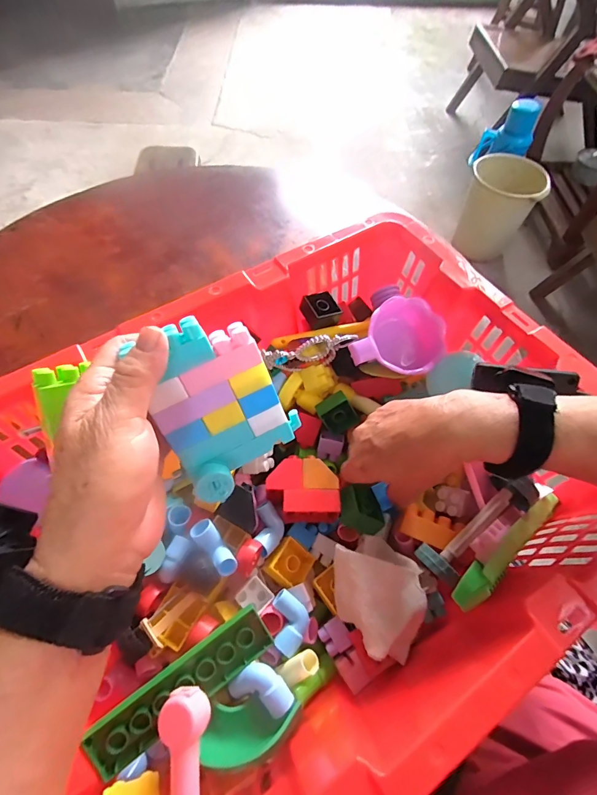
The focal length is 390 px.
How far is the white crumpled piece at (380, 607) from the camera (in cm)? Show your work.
Endpoints: (376, 535), (376, 660)
True span: about 9.7 cm
Span in pixels = 660 - 535 = 125 px
Distance from the camera = focal length * true span / span in pixels = 390 * 9.7 / 125 = 30.3 cm
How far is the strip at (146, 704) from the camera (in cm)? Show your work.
Endpoints: (90, 762), (261, 621)
True span: about 15.4 cm
Span in pixels = sqrt((261 - 90)^2 + (762 - 621)^2) = 222 px
Distance from the camera = focal length * true span / span in pixels = 390 * 15.4 / 222 = 27.1 cm
